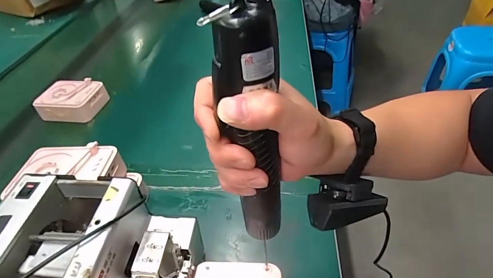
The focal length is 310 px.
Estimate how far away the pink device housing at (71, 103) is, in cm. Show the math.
Opposite edges: (32, 105), (109, 97)
Real size ≈ 17.1 cm
Apparent size = √((109 - 32)² + (105 - 97)²) = 77 px
Depth = focal length × real size / apparent size = 310 × 17.1 / 77 = 68.8 cm
